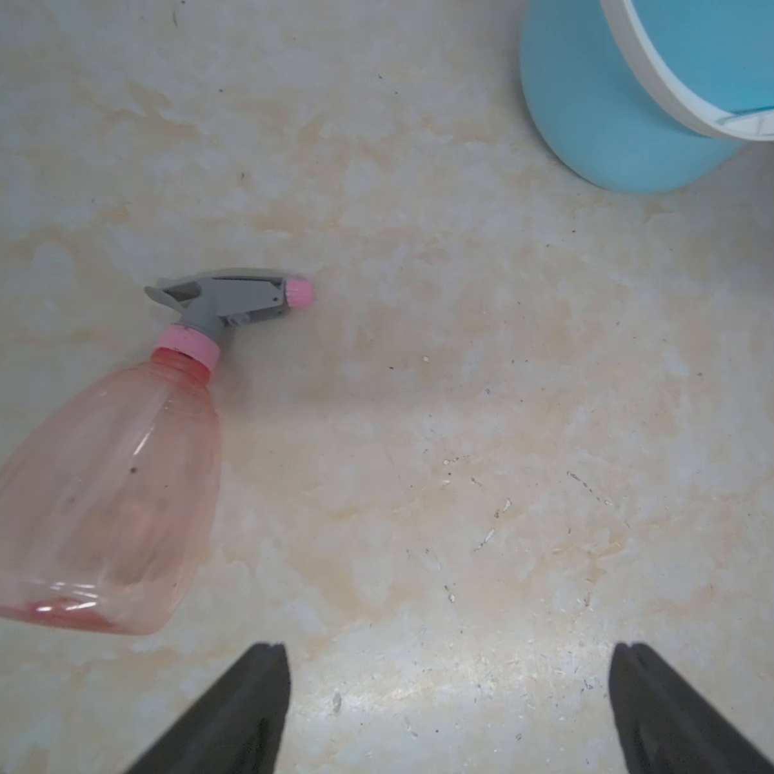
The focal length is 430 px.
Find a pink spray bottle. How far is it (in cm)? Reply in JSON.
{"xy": [88, 525], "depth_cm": 17.6}
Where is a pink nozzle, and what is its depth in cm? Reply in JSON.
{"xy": [299, 288], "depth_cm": 25.8}
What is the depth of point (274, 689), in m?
0.085
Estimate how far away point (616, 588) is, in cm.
28.5
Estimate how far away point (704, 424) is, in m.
0.307
